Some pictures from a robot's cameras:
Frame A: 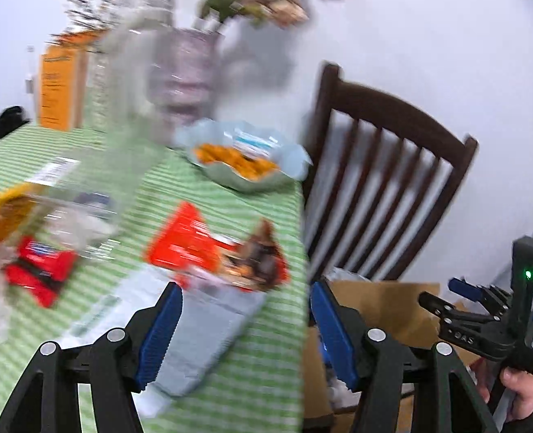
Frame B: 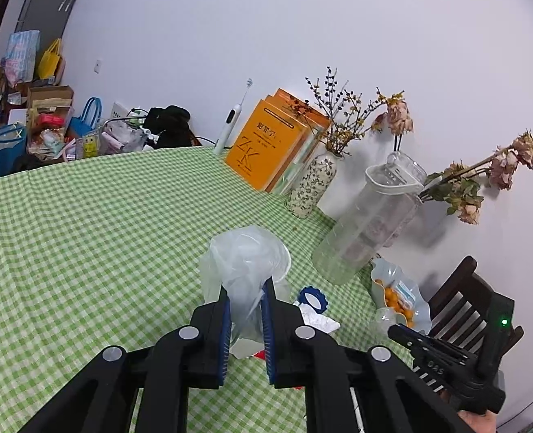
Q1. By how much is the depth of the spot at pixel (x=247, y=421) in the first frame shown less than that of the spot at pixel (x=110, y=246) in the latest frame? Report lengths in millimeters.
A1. 142 mm

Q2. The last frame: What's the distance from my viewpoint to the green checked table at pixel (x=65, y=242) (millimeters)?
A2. 249 mm

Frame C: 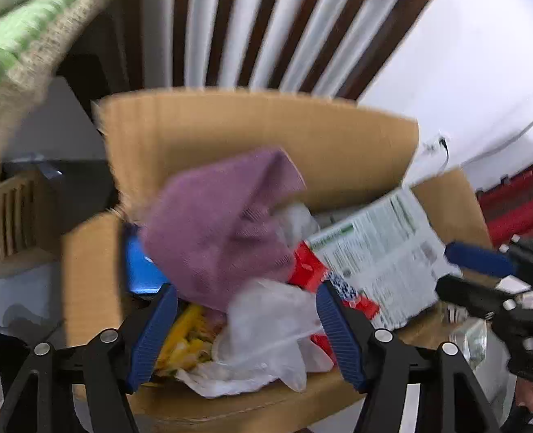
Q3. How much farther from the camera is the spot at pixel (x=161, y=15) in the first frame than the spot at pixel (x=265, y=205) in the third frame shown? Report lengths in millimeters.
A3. 70 mm

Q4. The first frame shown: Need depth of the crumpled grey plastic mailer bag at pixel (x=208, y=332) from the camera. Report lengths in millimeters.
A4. 193 mm

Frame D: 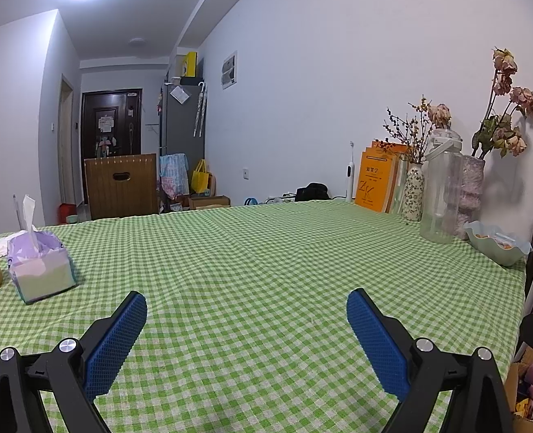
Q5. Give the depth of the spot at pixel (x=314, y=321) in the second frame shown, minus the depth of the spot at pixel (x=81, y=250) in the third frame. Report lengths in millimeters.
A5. 197 mm

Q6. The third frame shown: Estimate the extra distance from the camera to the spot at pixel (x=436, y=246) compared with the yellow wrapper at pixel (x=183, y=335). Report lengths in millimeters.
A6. 69 mm

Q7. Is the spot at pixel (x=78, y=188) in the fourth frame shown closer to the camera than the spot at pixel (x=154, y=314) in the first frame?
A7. nope

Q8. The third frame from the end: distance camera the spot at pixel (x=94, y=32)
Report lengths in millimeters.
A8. 1064 mm

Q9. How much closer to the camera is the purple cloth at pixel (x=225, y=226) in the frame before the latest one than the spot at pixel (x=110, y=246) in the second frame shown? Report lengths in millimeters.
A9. 141 mm

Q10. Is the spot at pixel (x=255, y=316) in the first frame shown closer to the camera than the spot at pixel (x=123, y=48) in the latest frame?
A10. yep

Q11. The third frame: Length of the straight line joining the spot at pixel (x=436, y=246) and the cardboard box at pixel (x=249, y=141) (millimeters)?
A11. 217 mm

